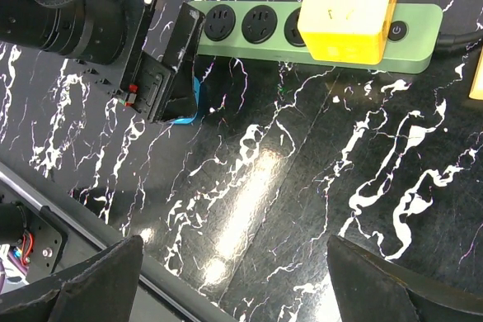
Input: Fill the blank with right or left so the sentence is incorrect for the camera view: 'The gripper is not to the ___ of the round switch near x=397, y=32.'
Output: left
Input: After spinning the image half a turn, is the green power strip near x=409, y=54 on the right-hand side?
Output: no
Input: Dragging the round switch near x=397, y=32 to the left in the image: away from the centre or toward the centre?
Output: toward the centre
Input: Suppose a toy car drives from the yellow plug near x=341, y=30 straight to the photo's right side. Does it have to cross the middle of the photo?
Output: no
